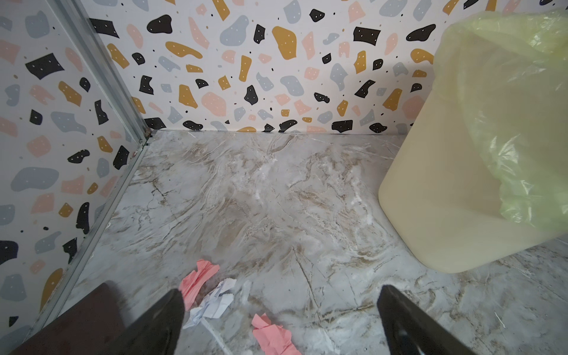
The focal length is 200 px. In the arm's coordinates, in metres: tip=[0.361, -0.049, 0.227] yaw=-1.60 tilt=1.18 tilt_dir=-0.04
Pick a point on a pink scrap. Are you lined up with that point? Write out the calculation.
Pink scrap: pixel (192, 282)
Spot straight below the gripper: (272, 346)
Offset right in the picture ≈ -0.116 m
Offset up in the picture ≈ 0.069 m
Picture right, in the arm's axes = (cos(yaw), sin(yaw)) = (cos(-1.60), sin(-1.60)) = (-0.029, -1.000)
Picture up, in the arm's axes = (-sin(yaw), cos(yaw)) = (1.000, -0.029)
Move = offset right × picture right + offset up × picture up = -0.116 × (-0.029, -1.000) + 0.069 × (1.000, -0.029) = (0.072, 0.114) m
New position = tip + move = (0.361, -0.049) + (0.072, 0.114) = (0.433, 0.065) m
Length of the move = √(0.072² + 0.114²) = 0.135 m
Lined up (within 0.02 m)? 0.135 ≥ 0.02, so no
